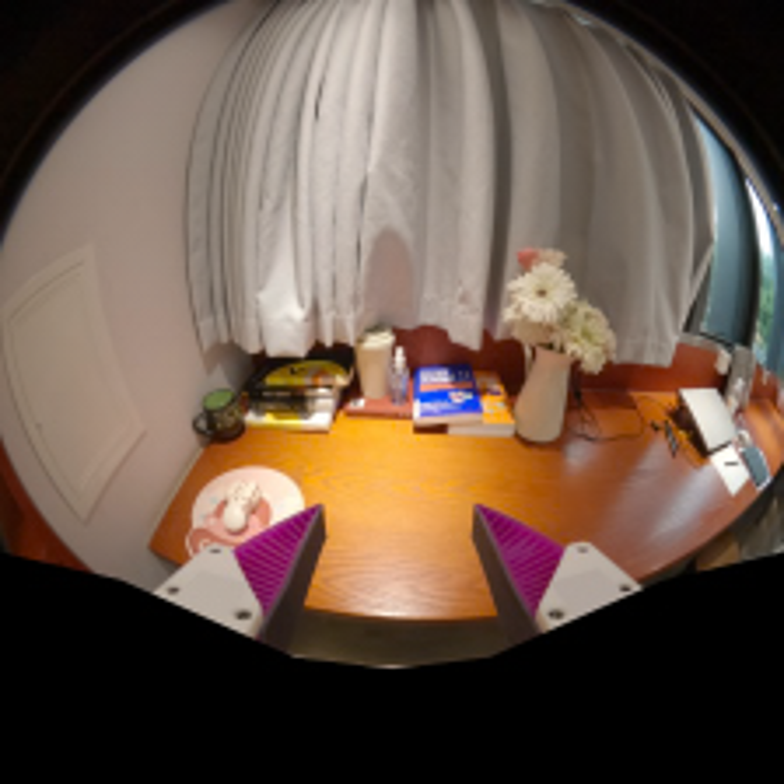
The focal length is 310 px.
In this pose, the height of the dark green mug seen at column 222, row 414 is 10.0 cm.
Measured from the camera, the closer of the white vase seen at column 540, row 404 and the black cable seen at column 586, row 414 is the white vase.
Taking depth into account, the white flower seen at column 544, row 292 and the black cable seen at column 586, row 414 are 42.0 cm apart.
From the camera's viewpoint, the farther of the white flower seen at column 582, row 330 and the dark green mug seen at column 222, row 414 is the dark green mug.
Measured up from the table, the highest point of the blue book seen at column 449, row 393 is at 6.2 cm.
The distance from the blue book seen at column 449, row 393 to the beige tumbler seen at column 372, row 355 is 19.2 cm.
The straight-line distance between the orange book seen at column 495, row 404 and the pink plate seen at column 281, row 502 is 49.7 cm.
